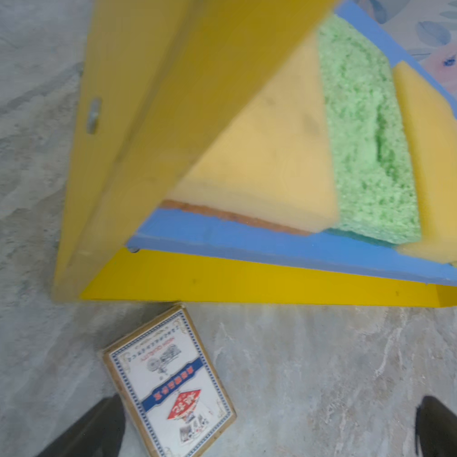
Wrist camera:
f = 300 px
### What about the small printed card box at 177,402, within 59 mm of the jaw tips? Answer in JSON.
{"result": false}

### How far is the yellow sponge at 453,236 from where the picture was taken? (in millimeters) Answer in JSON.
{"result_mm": 171}

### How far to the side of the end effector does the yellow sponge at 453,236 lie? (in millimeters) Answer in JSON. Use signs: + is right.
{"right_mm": 106}

